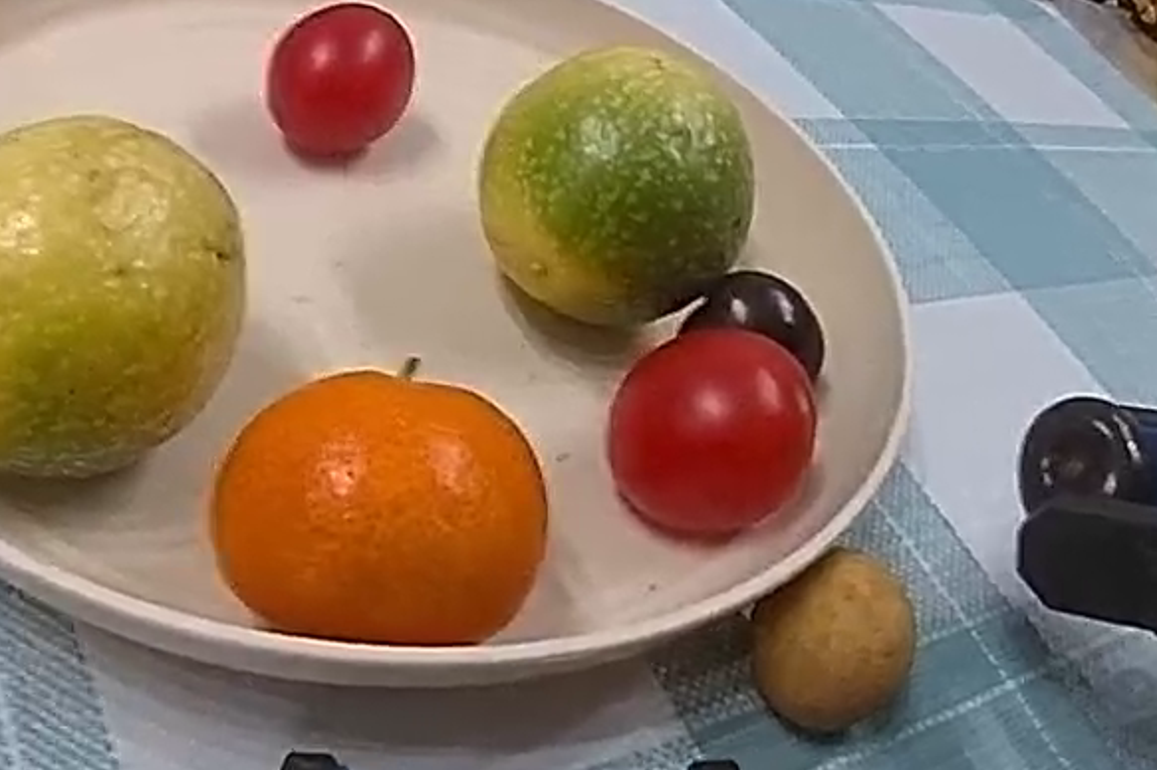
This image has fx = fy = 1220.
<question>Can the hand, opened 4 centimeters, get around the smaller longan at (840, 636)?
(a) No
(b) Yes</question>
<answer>b</answer>
